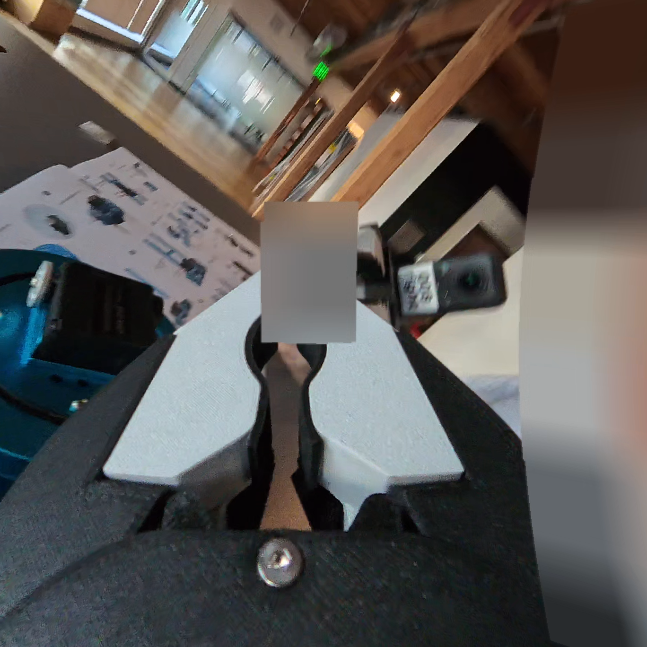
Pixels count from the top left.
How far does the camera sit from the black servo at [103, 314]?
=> 148 millimetres
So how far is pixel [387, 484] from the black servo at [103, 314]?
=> 132 millimetres
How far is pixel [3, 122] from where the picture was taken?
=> 371 millimetres
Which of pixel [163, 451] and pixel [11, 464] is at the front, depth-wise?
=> pixel [163, 451]
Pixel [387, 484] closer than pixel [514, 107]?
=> yes
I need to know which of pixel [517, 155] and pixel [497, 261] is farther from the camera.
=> pixel [517, 155]
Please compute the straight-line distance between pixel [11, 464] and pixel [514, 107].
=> 5765 millimetres
